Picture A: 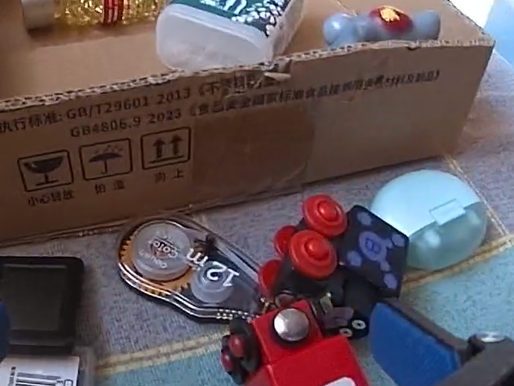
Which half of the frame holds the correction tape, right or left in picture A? left
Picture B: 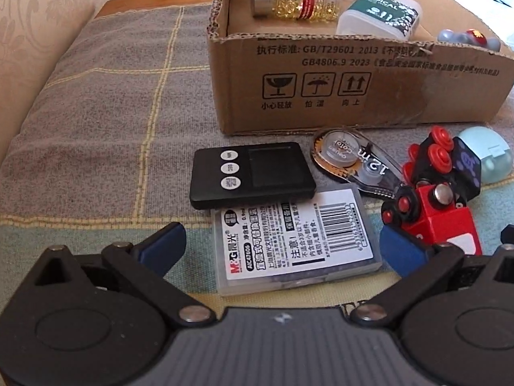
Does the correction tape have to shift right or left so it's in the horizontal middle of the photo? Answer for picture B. left
